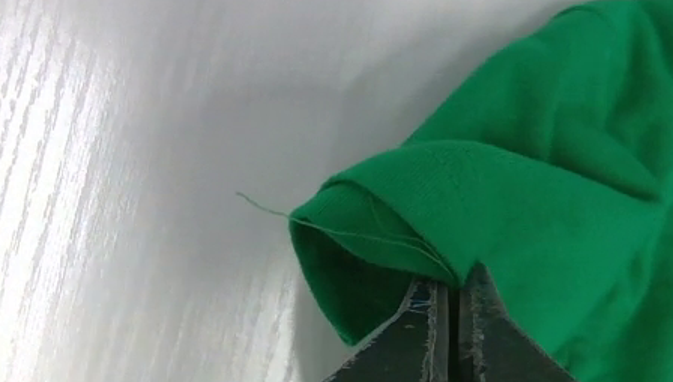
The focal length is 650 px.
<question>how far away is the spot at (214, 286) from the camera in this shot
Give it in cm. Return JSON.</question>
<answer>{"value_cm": 17.8}</answer>
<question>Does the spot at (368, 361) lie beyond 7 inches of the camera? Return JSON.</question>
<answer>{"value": false}</answer>
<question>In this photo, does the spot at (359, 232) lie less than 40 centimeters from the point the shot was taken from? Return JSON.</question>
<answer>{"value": true}</answer>
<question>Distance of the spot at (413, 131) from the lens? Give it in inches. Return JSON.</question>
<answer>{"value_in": 7.3}</answer>
